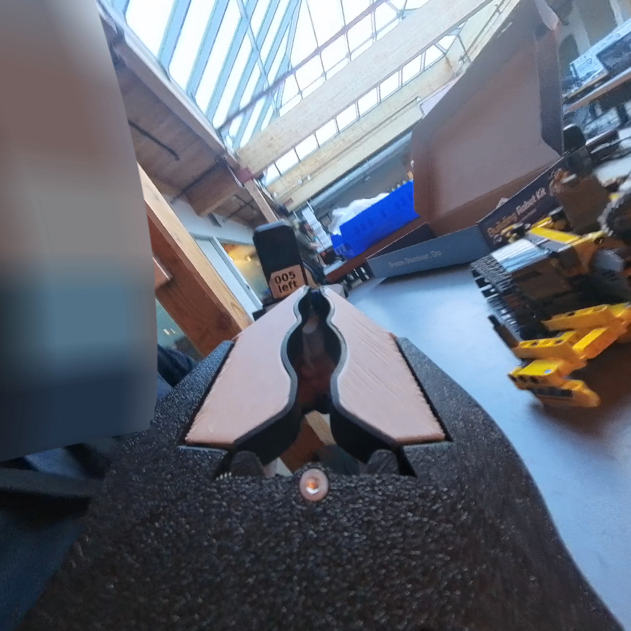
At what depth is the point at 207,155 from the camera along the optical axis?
464.1 centimetres

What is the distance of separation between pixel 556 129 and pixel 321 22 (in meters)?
6.750

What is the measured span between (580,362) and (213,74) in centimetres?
637.9

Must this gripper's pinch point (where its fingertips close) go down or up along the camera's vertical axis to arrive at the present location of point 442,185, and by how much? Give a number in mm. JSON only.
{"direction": "up", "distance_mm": 324}

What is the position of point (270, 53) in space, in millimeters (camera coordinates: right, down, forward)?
(-846, -4915, 4958)

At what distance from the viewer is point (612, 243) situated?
167 mm

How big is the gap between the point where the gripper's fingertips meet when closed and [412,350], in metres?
0.075

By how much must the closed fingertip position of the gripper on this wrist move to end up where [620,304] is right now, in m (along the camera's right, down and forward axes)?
(0.181, 0.008, 0.004)

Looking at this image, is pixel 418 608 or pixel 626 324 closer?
pixel 418 608

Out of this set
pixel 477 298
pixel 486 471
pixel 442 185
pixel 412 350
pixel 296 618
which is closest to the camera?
pixel 296 618

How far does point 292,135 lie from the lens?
498.5cm

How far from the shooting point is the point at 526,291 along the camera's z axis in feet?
0.621

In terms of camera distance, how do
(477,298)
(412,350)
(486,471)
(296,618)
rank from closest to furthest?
(296,618)
(486,471)
(412,350)
(477,298)

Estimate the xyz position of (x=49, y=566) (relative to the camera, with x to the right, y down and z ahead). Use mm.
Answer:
(-135, 127, 134)

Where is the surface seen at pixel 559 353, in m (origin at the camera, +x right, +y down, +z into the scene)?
(0.135, 0.021, 0.147)

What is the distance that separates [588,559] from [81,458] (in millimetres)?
269

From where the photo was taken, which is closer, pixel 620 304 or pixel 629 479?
pixel 629 479

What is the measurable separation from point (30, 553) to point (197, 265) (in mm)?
885

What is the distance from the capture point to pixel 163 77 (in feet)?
9.200

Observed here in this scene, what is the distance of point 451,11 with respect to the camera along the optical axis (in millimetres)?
4377

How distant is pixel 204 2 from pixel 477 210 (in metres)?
5.650

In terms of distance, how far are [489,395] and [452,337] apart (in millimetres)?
98

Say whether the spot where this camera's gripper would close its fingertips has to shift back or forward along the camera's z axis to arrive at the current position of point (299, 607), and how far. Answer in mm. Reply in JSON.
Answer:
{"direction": "back", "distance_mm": 115}

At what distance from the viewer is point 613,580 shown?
0.300ft

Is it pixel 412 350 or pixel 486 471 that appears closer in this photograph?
pixel 486 471

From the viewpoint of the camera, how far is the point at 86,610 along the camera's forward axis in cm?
3.7

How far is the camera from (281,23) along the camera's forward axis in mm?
4846
